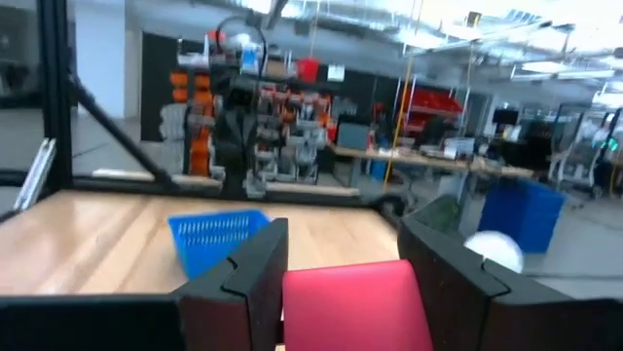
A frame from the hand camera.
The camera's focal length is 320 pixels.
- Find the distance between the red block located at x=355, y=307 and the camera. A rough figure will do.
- It's 8 cm away.
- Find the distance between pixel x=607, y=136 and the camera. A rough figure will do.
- It's 426 cm away.
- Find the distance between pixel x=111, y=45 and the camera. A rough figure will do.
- It's 373 cm away.
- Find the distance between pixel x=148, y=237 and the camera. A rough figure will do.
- It's 52 cm away.
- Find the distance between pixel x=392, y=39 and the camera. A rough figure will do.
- It's 430 cm away.
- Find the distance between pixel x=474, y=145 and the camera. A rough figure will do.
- It's 280 cm away.
